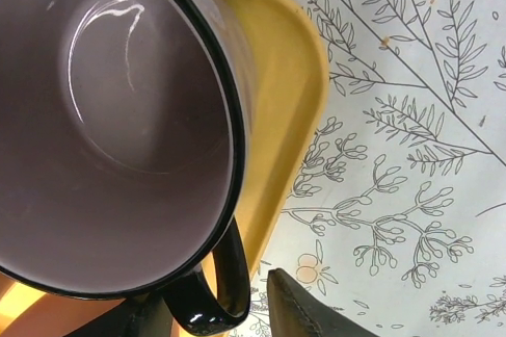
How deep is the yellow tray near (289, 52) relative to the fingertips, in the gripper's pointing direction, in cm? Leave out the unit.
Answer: 6.9
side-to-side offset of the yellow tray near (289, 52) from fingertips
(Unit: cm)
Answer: 2.6 right
